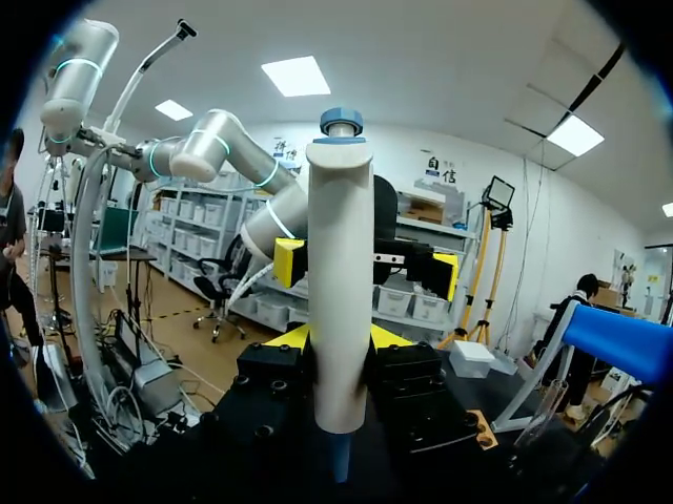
please estimate depth for the point at (449, 358)
I need it in cm. Format: JSON
Answer: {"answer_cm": 56}
In this picture, how far from the camera is the point at (276, 84)? I need it in cm. Format: JSON
Answer: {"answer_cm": 189}
How much distance separates the camera from the point at (519, 324)? I need it in cm. Format: JSON
Answer: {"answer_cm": 187}
What's farther from the viewpoint: the point at (270, 277) or the point at (384, 172)? Format: JSON
Answer: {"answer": "point at (384, 172)"}
What's the camera's distance to the point at (473, 214)? I need it in cm. Format: JSON
Answer: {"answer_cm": 210}
The point at (519, 324) to the point at (497, 205), how far? I need it in cm. Format: JSON
Answer: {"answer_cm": 158}
How far is the point at (497, 205) from me, looking through this camera? I need it in cm. Format: JSON
Answer: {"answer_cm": 149}
